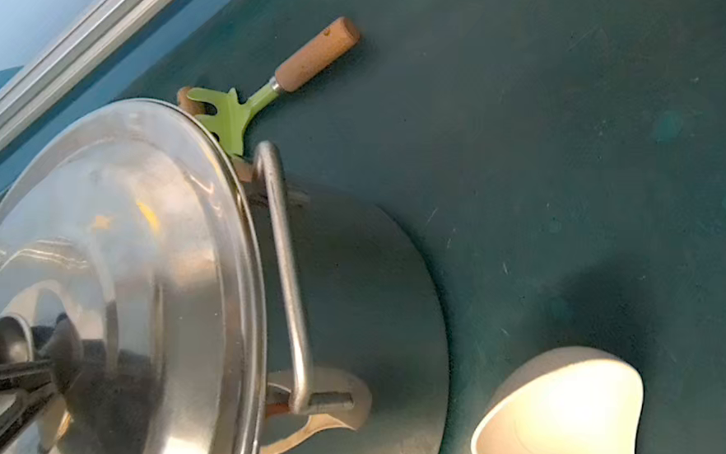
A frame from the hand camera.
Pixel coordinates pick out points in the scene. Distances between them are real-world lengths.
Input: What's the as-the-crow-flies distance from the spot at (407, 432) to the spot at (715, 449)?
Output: 16.1 cm
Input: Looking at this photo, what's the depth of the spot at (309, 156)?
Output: 47.5 cm
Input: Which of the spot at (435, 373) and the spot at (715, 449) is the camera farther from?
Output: The spot at (435, 373)
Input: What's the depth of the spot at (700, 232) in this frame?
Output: 27.7 cm
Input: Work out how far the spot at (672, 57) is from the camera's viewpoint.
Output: 30.1 cm
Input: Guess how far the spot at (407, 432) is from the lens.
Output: 31.9 cm
